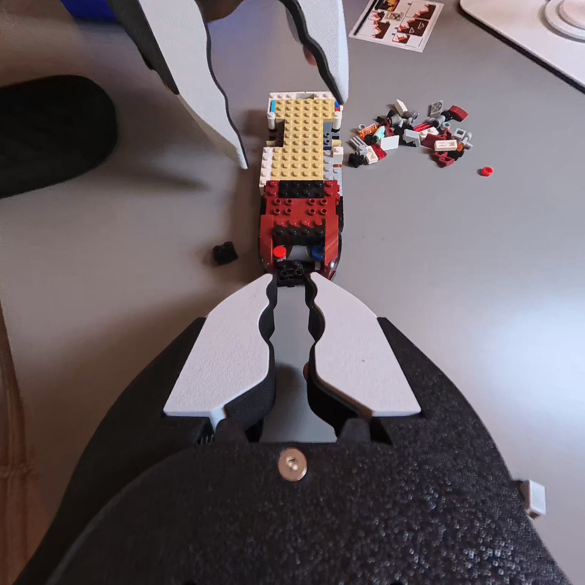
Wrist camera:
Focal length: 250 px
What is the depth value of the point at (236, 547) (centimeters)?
It's roughly 4.0 centimeters from the lens.
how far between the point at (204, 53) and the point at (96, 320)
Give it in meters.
Looks like 0.181 meters.
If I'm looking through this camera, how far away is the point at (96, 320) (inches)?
That's 6.9 inches.
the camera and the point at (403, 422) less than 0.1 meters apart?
yes
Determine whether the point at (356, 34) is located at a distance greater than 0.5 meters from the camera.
no
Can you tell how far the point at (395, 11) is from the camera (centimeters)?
Estimated at 28.9 centimeters.
